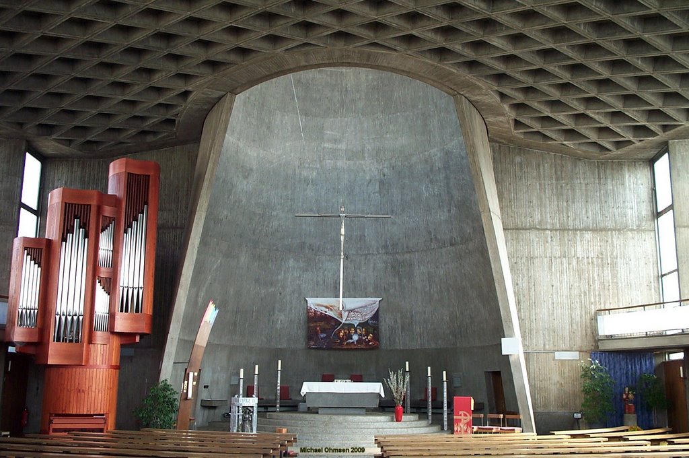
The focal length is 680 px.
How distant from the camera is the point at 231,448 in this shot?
852cm

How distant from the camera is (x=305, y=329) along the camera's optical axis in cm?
1920

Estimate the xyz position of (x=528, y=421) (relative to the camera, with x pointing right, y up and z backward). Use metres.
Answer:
(4.03, -4.22, -14.93)

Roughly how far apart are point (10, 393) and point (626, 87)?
50.3ft

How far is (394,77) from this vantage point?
19.1 metres

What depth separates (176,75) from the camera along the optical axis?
14609 millimetres

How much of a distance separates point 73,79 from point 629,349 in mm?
13897

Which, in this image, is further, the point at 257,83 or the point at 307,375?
the point at 307,375

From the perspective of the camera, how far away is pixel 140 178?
1484 cm

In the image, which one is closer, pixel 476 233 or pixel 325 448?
pixel 325 448

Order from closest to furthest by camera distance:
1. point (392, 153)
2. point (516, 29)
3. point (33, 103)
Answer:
point (516, 29)
point (33, 103)
point (392, 153)

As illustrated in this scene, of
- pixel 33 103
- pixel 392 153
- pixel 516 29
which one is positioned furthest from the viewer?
pixel 392 153

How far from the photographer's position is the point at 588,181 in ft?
58.2

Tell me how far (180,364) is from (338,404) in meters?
3.72

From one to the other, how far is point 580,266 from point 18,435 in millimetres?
14059

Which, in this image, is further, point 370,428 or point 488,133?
point 488,133

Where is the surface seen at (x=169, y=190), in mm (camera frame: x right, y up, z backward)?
(-4463, 985, -17375)

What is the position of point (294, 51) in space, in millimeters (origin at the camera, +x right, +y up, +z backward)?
(-1016, 3595, -13836)

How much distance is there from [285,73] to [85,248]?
5575 millimetres

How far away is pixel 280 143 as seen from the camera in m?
18.6

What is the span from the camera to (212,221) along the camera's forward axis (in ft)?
54.0

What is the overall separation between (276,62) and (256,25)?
1573mm

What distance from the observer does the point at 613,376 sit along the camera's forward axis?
16.5 m
